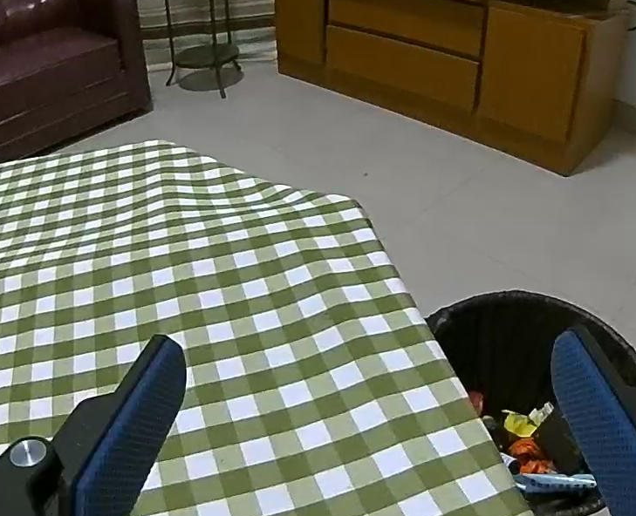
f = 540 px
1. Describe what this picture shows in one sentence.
A gripper with two blue-padded fingers is above a table covered in a green and white checked cloth, with a black bin of rubbish beside it and a dark red sofa, a small stand and a brown cabinet in the background.
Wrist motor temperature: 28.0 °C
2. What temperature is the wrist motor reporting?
The wrist motor is reporting 28.0 °C.
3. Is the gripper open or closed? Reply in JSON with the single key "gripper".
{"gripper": "open"}
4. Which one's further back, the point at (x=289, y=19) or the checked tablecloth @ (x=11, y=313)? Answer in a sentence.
For the point at (x=289, y=19) versus the checked tablecloth @ (x=11, y=313), the deeper object is the point at (x=289, y=19).
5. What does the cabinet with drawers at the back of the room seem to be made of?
The cabinet seems to be made of wood.
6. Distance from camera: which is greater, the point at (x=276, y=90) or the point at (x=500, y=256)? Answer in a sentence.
Between the point at (x=276, y=90) and the point at (x=500, y=256), the one lying at greater depth is the point at (x=276, y=90).
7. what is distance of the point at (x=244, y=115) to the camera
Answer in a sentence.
The range from the camera to the point at (x=244, y=115) is 187 cm.
